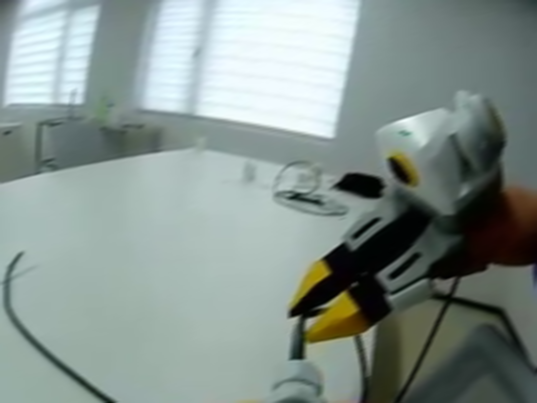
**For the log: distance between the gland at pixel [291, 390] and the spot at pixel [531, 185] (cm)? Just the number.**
262

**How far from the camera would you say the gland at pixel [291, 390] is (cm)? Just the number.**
11

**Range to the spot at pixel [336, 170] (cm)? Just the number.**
250

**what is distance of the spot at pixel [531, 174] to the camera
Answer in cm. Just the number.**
195

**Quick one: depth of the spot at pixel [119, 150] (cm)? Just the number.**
265

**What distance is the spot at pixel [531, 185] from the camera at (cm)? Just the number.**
197

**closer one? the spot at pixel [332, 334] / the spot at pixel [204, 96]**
spot at pixel [332, 334]

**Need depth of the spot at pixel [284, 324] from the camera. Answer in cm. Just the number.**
50

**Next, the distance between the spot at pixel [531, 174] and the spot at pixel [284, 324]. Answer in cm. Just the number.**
236

